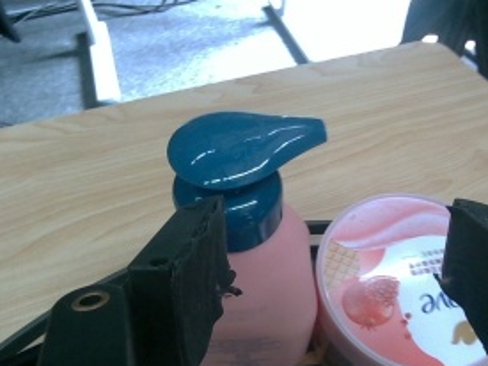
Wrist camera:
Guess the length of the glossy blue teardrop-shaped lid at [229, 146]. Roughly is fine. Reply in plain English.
I'd guess 4 cm.

